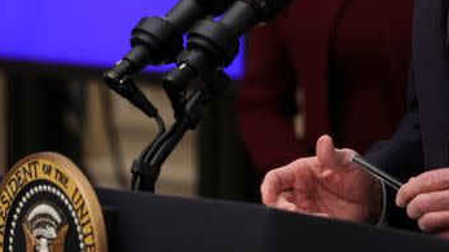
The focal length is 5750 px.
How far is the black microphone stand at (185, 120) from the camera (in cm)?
508.3
